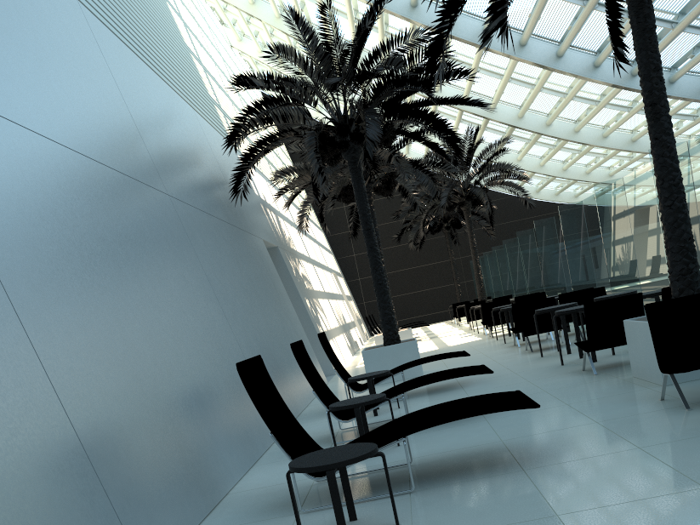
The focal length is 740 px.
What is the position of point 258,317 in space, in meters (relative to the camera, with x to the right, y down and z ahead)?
(-1.40, 0.85, 11.40)

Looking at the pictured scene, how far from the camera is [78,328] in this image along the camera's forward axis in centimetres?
511

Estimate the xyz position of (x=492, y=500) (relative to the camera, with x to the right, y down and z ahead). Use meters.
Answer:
(0.90, 1.48, 4.45)

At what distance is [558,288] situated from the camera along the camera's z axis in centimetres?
1843

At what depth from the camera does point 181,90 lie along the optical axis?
47.2ft

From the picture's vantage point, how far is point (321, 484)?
19.5ft

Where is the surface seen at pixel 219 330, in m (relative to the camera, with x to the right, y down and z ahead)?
(-1.53, 0.80, 8.78)

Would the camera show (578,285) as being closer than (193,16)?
Yes

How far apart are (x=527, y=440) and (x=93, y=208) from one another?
4.18 meters

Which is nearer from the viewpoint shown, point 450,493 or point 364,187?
point 450,493

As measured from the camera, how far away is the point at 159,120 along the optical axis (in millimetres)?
11138

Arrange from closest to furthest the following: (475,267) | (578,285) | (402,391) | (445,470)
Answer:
(445,470) → (402,391) → (578,285) → (475,267)

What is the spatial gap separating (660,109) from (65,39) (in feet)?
20.2

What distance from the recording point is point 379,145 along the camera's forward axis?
45.4ft

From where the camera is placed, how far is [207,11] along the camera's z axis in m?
28.6

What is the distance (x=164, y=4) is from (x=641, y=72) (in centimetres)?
1255

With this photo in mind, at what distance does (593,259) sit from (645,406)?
9.59 meters

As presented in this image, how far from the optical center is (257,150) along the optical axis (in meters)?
13.6

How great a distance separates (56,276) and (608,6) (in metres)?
7.51

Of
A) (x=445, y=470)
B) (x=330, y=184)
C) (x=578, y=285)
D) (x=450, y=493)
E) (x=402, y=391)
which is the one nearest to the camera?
(x=450, y=493)

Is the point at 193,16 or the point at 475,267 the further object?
the point at 475,267

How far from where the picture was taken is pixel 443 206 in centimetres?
2679

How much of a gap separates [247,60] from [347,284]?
11.6 meters
